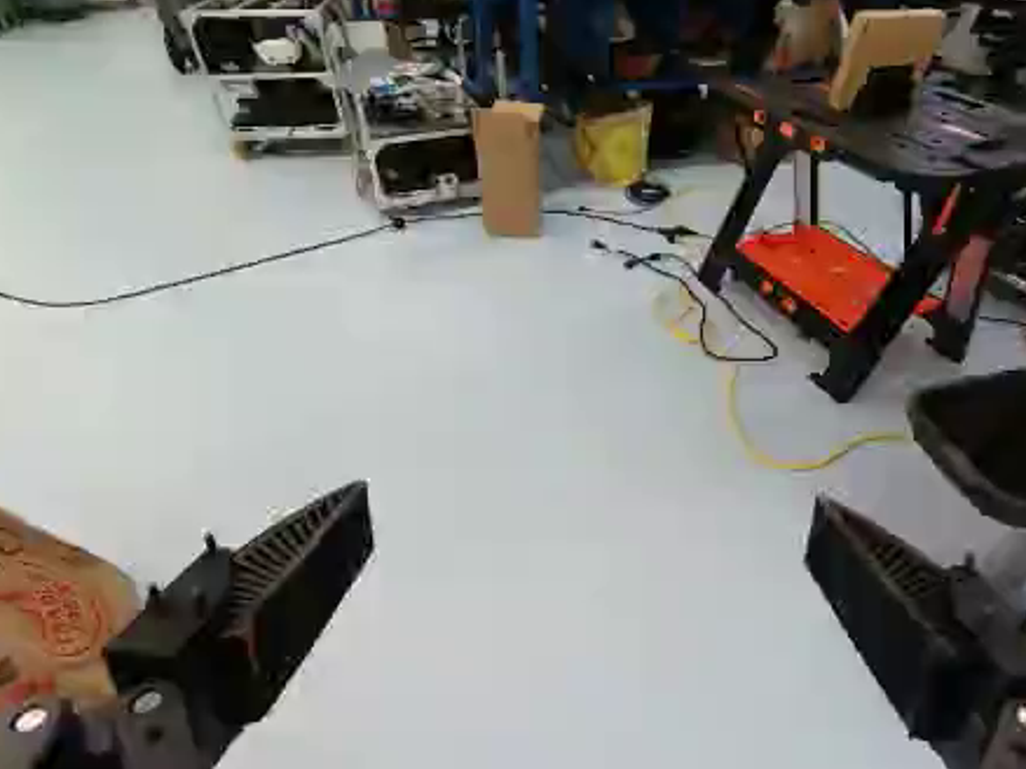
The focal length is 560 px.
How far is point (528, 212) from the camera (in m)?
2.235
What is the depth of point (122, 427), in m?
1.433
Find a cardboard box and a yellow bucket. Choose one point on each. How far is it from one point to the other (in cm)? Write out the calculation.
Cardboard box: at (509, 172), depth ≈ 215.6 cm
Yellow bucket: at (614, 139), depth ≈ 256.9 cm
Offset across the image ≈ 52.2 cm
Depth offset = 256.9 - 215.6 = 41.3 cm
Total distance = sqrt(offset across the image^2 + depth offset^2) = sqrt(52.2^2 + 41.3^2) = 66.6 cm
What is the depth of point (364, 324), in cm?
181.2
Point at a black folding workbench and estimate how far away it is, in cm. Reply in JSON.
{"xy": [900, 144], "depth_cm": 130.4}
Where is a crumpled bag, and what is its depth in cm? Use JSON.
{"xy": [33, 613], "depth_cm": 82.7}
